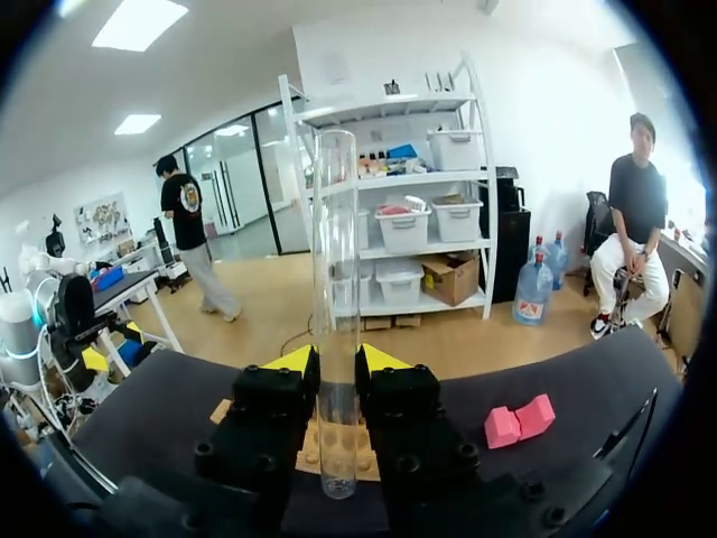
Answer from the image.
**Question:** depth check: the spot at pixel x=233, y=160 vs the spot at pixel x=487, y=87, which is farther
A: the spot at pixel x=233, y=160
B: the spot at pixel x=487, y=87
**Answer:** A

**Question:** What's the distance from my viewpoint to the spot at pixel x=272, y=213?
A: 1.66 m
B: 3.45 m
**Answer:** B

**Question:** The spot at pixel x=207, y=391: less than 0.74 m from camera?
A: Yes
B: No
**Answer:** A

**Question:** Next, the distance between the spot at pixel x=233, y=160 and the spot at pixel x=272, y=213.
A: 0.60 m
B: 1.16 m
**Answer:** B

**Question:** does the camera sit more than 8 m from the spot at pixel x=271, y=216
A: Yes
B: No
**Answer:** B

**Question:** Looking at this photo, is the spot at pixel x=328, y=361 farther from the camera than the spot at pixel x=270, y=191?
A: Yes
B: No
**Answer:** B

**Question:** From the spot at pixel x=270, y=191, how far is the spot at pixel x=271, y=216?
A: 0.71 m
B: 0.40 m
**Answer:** B

